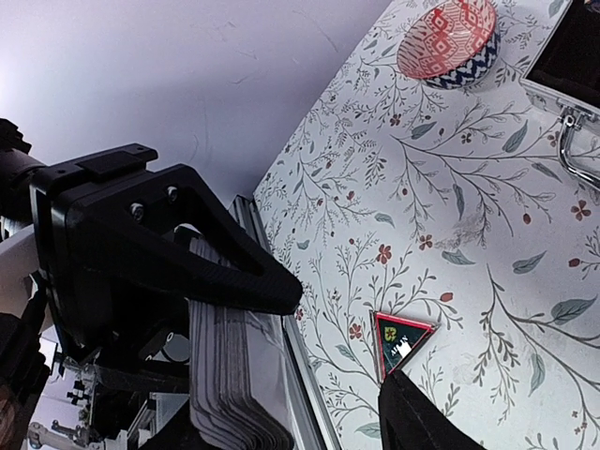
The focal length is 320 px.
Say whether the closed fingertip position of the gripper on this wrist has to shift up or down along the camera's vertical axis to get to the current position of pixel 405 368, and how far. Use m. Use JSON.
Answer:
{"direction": "down", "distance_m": 0.062}

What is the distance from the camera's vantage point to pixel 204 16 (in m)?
0.469

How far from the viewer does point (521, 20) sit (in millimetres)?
232

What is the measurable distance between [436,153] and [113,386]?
30.6 cm

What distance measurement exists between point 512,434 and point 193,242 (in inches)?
8.45

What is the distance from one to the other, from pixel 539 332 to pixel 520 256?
55mm

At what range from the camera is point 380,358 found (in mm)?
247

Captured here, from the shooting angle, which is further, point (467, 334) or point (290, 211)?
point (290, 211)

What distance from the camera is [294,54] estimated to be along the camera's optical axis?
552 millimetres

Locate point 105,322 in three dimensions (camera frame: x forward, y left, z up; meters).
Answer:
(0.119, 0.087, -0.044)

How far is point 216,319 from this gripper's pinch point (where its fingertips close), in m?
0.036

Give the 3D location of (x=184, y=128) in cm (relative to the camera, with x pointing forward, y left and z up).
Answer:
(57.8, 22.9, 18.5)

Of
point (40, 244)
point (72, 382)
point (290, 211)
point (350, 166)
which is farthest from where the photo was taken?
point (72, 382)

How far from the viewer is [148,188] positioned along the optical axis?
0.358 feet

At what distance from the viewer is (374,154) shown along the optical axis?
36.0 centimetres

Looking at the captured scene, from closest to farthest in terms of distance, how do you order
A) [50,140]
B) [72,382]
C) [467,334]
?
1. [467,334]
2. [50,140]
3. [72,382]

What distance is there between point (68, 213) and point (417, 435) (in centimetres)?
11.6

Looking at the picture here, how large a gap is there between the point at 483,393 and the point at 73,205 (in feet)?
0.789

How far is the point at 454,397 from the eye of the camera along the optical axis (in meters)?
0.183

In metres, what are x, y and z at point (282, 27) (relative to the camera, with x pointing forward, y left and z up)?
(0.517, 0.035, 0.363)

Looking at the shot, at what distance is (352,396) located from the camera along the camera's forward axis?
0.254m

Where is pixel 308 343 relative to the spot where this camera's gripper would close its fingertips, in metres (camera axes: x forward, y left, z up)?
(0.234, -0.007, -0.076)

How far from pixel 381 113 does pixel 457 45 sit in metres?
0.131

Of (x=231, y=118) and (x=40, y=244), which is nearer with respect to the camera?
(x=40, y=244)

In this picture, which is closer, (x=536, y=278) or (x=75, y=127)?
(x=536, y=278)

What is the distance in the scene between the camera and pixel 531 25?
22.1 centimetres

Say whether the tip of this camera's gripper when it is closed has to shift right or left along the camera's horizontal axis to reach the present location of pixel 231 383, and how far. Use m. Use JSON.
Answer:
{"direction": "left", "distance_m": 0.019}
